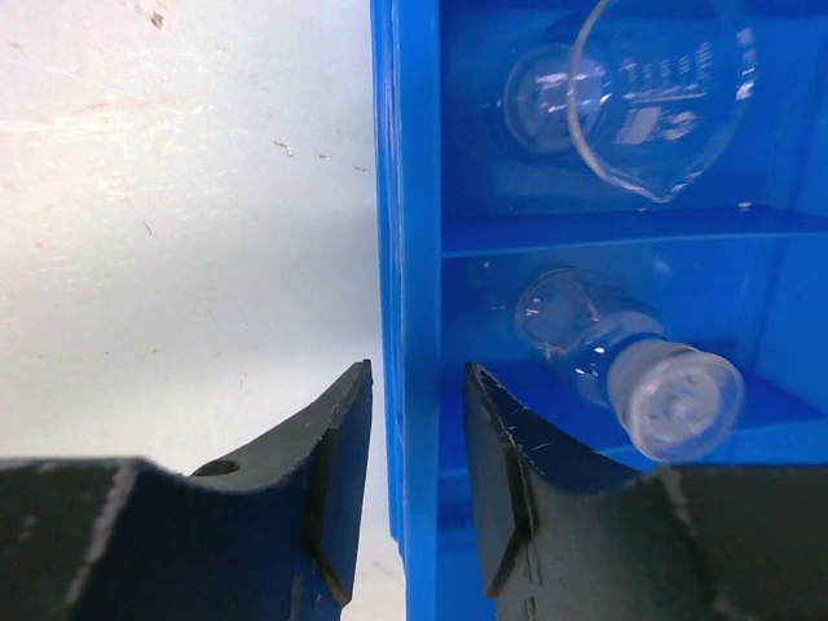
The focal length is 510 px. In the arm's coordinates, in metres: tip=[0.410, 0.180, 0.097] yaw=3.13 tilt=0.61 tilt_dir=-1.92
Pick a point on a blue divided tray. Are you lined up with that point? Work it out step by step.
Blue divided tray: pixel (729, 259)
Where the gripper would land if lowered vertically: (415, 370)
Gap right in the image ≈ 0.174 m
Gap up in the image ≈ 0.009 m
Image right, in the arm's axes = (cos(yaw), sin(yaw)) = (cos(3.13), sin(3.13)) = (-1.000, 0.012)
Image up, in the arm's axes = (-sin(yaw), cos(yaw)) = (-0.012, -1.000)
Move = gap right · image right + gap up · image up = 0.174 · (-1.000, 0.012) + 0.009 · (-0.012, -1.000) = (-0.174, -0.007) m
Target = tip + move = (0.410, 0.180) + (-0.174, -0.007) = (0.236, 0.173) m
Length of the move = √((-0.174)² + (-0.007)²) = 0.174 m
Lined up (within 0.02 m)? 0.174 ≥ 0.02, so no
